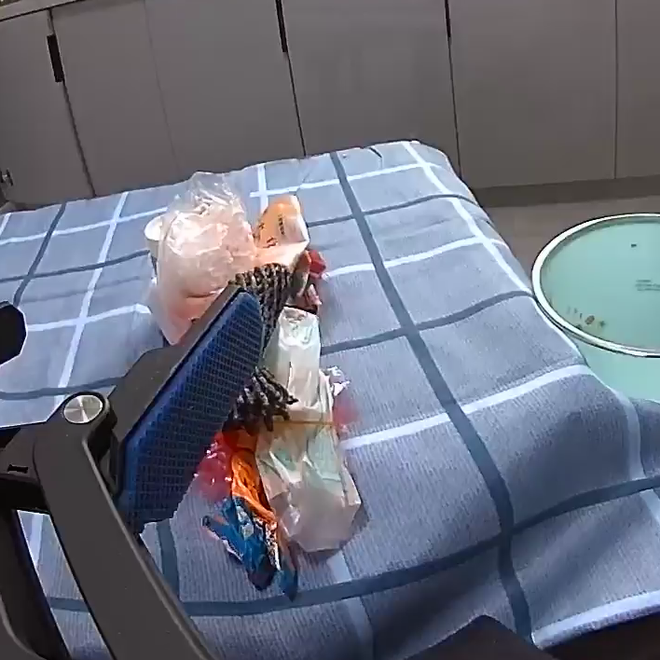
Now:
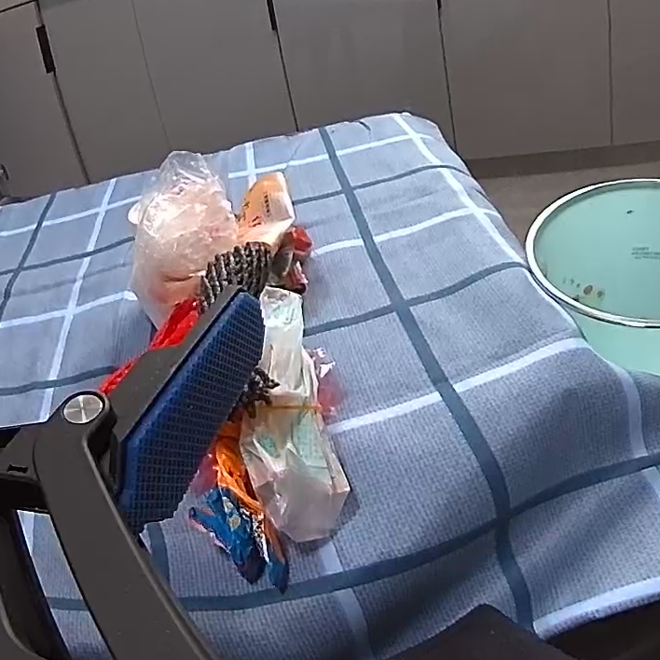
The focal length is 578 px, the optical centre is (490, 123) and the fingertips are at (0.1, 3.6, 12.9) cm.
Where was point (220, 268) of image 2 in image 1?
[241, 288]
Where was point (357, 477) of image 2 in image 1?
[368, 491]
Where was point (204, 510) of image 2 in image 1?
[217, 519]
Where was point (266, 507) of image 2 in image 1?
[279, 517]
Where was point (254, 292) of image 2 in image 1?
[270, 307]
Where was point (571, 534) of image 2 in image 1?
[571, 551]
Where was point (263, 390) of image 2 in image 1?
[282, 406]
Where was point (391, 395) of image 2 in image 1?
[402, 414]
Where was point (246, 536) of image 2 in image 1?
[259, 545]
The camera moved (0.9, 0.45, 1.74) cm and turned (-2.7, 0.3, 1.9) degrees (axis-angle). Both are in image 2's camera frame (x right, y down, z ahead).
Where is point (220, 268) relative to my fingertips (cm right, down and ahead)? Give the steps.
Same point in image 1: (241, 288)
Lens distortion: too large to triangulate
Depth ≈ 31.8 cm
Right of the camera ≈ -16.5 cm
Down from the camera ≈ 8.9 cm
From the fingertips = (right, down, depth) − fingertips = (-16.5, 8.9, 31.8) − (0.1, 3.6, 12.9) = (-16.6, 5.3, 18.9) cm
If I closed now, would that point be between the fingertips? no
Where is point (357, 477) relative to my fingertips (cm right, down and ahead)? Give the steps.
Same point in image 1: (368, 491)
Lens distortion: too large to triangulate
Depth ≈ 27.8 cm
Right of the camera ≈ -7.6 cm
Down from the camera ≈ 20.2 cm
From the fingertips = (right, down, depth) − fingertips = (-7.6, 20.2, 27.8) − (0.1, 3.6, 12.9) = (-7.7, 16.6, 14.9) cm
If I closed now, would that point be between the fingertips? no
